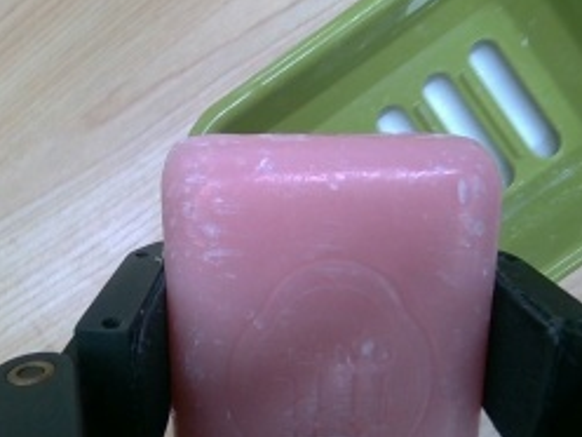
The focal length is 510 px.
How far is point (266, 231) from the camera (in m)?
0.073
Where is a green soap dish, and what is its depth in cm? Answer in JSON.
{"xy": [555, 74], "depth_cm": 15.7}
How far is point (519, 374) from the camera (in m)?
0.076
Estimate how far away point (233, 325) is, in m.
0.076
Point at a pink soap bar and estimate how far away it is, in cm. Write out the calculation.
Pixel: (332, 231)
Edges: (172, 345), (484, 345)
Size in the image = 484 - 172 = 312 px
True size ≈ 4.8 cm
Depth = focal length * true size / size in the image = 510 * 4.8 / 312 = 7.8 cm
